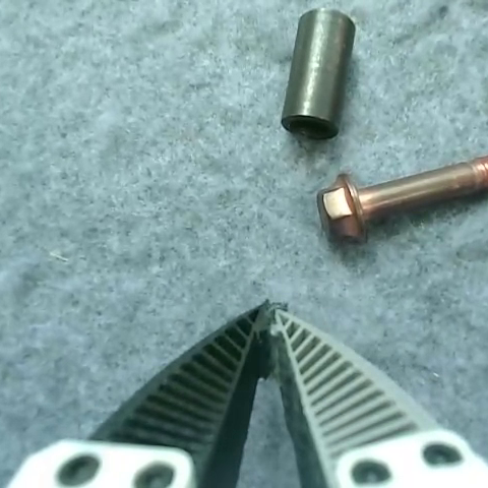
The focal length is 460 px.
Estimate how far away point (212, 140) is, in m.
0.147
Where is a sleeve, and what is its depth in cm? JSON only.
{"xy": [318, 72], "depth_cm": 13.3}
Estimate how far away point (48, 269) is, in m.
0.144
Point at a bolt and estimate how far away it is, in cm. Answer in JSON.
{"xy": [435, 187], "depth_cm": 13.3}
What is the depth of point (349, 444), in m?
0.080
